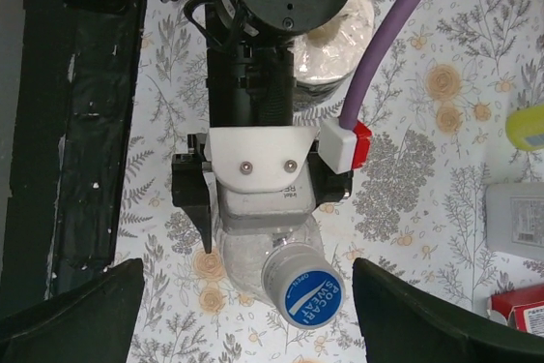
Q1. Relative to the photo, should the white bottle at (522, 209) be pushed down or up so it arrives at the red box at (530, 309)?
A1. down

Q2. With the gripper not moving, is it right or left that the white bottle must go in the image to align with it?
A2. left

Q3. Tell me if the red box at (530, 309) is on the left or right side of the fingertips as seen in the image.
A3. right

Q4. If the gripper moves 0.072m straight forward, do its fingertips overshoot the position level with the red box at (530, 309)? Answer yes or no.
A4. no

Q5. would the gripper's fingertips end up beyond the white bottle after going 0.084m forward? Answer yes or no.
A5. no

